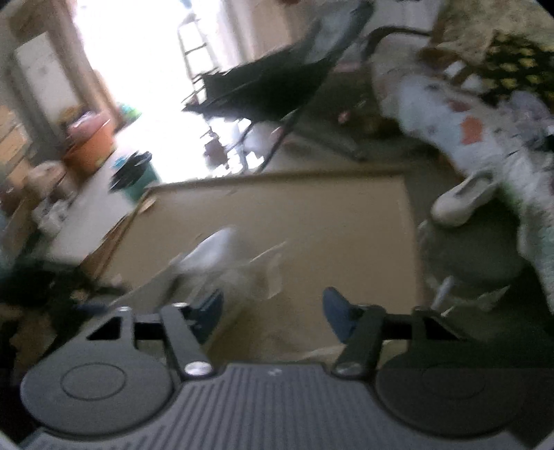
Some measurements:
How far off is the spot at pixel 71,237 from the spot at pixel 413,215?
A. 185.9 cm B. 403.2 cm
A
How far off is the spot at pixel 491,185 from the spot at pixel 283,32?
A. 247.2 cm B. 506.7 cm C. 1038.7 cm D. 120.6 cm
A
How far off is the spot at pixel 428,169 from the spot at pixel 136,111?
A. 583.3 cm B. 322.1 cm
B
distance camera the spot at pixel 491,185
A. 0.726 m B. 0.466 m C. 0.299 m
B
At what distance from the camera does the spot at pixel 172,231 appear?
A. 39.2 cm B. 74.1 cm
A
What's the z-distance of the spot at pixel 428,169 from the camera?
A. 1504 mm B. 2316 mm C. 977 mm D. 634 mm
C
